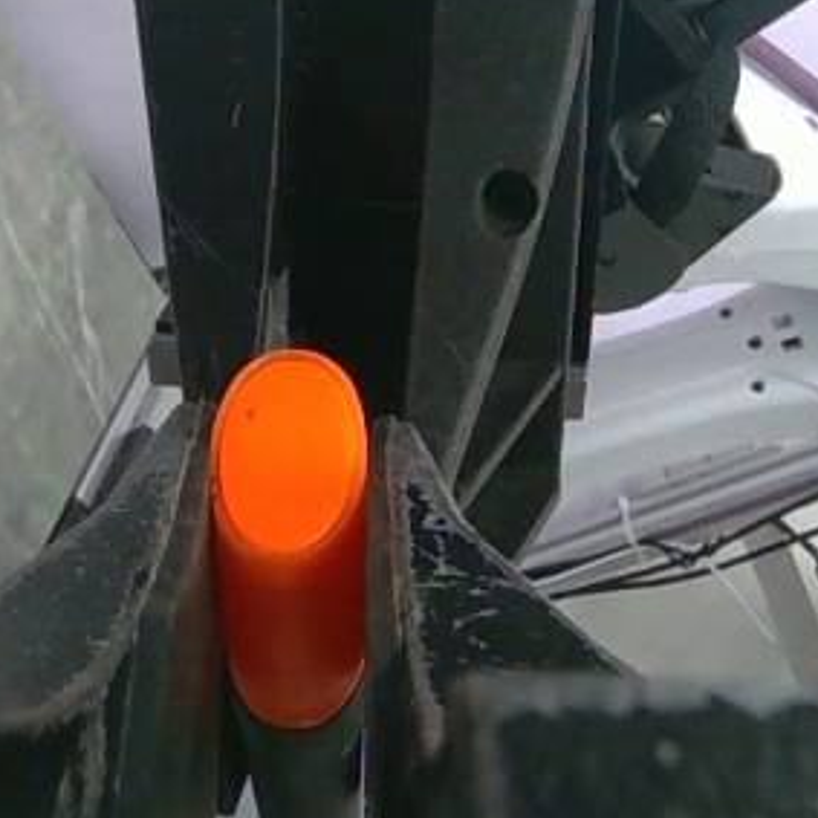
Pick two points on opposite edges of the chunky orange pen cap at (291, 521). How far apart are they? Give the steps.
True span: about 3.8 cm
Edge pixels: (291, 351), (291, 729)
Span in the image = 729 - 351 = 378 px
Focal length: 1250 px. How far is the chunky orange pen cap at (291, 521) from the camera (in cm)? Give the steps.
Depth = focal length * true span / span in the image = 1250 * 3.8 / 378 = 12.6 cm
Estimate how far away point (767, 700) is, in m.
0.034
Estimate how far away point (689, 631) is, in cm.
91.4
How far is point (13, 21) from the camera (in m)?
0.728
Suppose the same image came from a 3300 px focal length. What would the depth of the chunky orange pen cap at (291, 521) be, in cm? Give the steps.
Depth = focal length * true span / span in the image = 3300 * 3.8 / 378 = 33.2 cm
